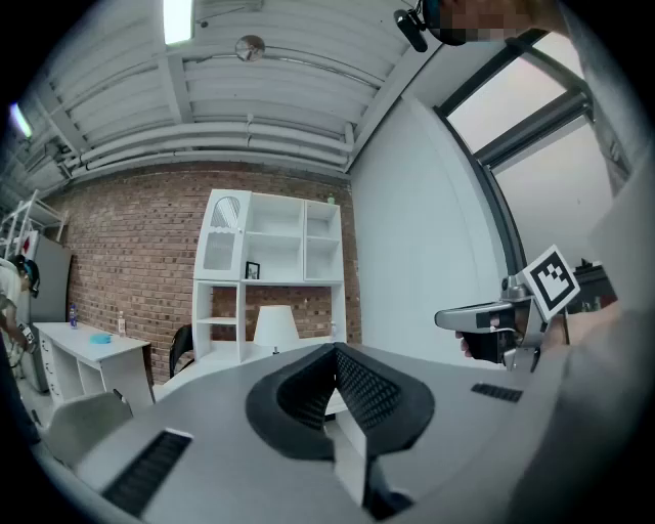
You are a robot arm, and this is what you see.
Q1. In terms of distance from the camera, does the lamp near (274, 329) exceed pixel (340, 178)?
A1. No.

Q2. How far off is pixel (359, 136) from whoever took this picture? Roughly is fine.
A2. 127 centimeters.

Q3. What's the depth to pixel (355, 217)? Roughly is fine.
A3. 162 centimeters.

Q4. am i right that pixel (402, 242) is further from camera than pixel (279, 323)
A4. Yes.

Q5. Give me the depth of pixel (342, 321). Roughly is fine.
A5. 105 centimeters.

